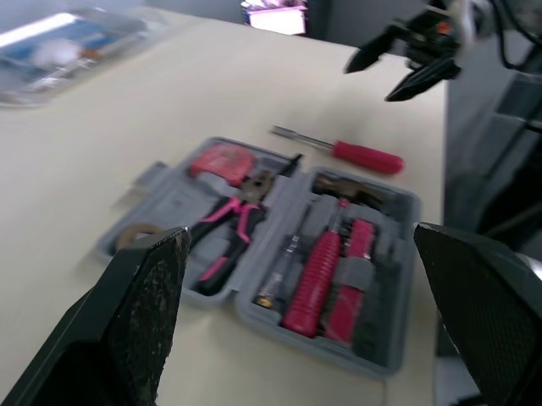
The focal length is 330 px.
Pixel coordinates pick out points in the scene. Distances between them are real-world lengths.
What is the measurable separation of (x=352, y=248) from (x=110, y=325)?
0.245 m

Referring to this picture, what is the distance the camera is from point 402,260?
0.928ft

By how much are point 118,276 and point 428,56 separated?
1.263 feet

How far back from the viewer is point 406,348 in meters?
0.236

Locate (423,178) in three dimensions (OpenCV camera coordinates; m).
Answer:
(0.177, -0.031, 0.391)

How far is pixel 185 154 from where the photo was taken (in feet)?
1.262

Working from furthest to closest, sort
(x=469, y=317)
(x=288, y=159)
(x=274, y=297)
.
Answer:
1. (x=288, y=159)
2. (x=274, y=297)
3. (x=469, y=317)

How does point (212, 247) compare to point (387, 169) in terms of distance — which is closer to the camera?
point (212, 247)

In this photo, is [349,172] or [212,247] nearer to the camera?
[212,247]

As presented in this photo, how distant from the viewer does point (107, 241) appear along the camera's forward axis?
26.9 centimetres

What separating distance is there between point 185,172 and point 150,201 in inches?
2.15

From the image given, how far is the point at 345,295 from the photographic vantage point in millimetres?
248

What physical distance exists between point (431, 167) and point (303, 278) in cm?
24.7

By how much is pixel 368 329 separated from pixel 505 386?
0.613 feet

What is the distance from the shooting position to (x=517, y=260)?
0.069 metres

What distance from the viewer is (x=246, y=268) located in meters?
0.259

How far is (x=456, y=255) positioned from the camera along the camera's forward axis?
0.264 ft

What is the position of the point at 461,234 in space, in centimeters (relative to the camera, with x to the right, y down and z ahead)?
(4.8, 0.8, 8.3)

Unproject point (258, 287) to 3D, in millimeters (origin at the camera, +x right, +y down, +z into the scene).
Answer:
(-11, 62, 250)

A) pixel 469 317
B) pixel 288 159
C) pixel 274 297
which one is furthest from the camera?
pixel 288 159

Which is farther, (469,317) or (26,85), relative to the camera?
(26,85)

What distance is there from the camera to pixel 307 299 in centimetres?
24.3

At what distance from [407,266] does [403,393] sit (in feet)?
0.327
